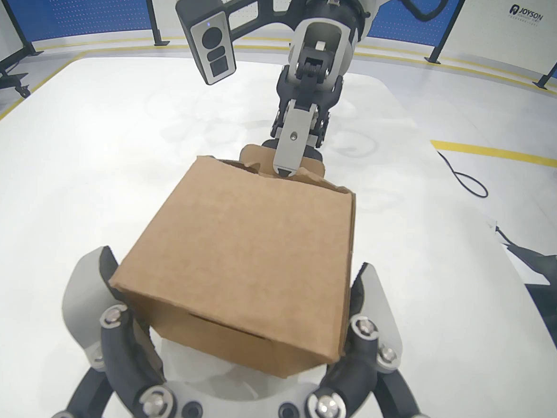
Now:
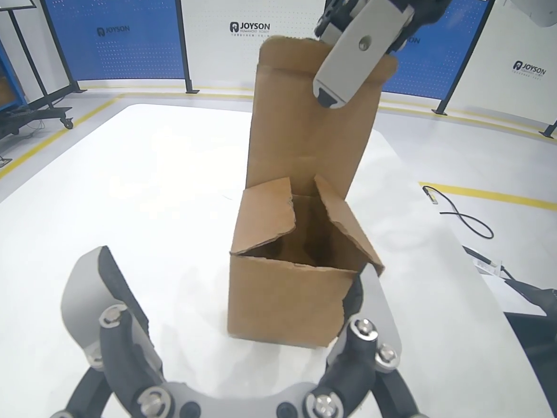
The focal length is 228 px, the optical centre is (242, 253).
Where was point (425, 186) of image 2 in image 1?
hidden
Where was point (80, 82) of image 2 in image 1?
[35, 43]
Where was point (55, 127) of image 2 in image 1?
[10, 98]
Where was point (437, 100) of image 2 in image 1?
[431, 47]
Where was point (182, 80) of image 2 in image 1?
[150, 31]
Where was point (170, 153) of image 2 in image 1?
[120, 117]
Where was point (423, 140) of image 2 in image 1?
[416, 92]
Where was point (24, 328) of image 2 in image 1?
out of view
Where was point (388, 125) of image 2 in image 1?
[380, 75]
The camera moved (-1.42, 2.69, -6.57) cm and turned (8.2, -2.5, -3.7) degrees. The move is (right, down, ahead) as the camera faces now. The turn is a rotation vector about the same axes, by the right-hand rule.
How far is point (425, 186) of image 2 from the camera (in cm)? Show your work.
Match in image 1: hidden, so can't triangulate
Estimated depth: about 142.6 cm
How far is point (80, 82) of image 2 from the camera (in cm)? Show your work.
Match in image 1: (35, 43)
Lens distortion: too large to triangulate
Estimated depth: about 273.1 cm
